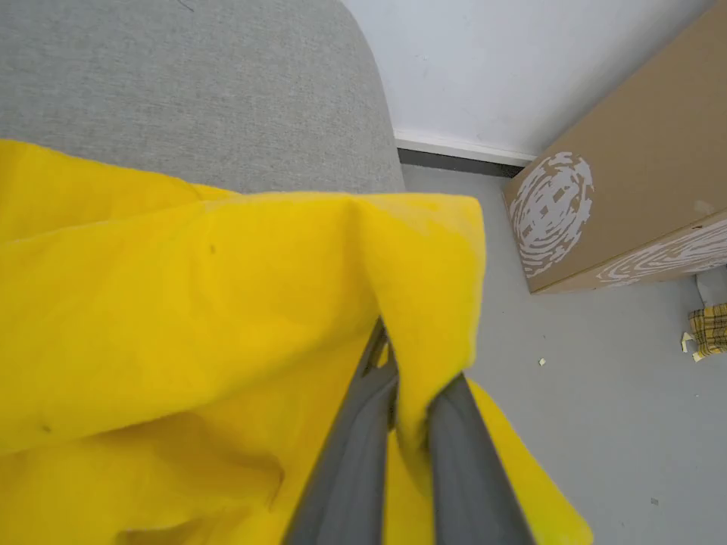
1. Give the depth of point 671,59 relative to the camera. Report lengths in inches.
15.0
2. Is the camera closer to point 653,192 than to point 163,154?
no
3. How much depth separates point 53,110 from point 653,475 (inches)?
11.0
